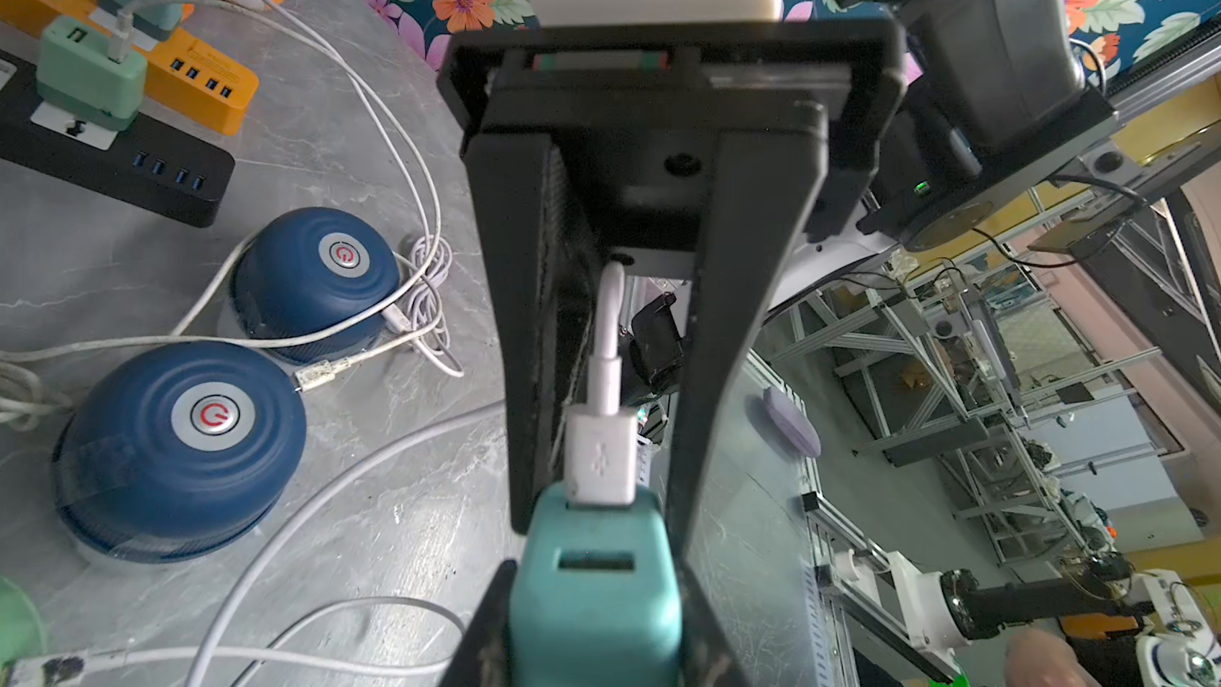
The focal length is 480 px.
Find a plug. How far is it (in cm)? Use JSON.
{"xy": [95, 86], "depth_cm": 28.6}
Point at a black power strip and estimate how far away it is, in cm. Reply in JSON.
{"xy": [153, 167], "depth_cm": 32.3}
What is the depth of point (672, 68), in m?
0.093
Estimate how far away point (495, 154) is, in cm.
9.4
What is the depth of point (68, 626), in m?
0.229
